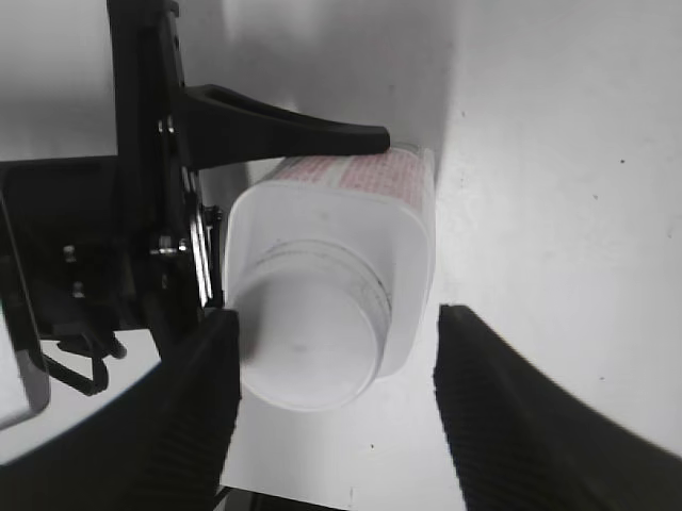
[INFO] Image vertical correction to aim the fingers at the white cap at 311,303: Up
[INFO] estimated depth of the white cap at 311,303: 0.109 m
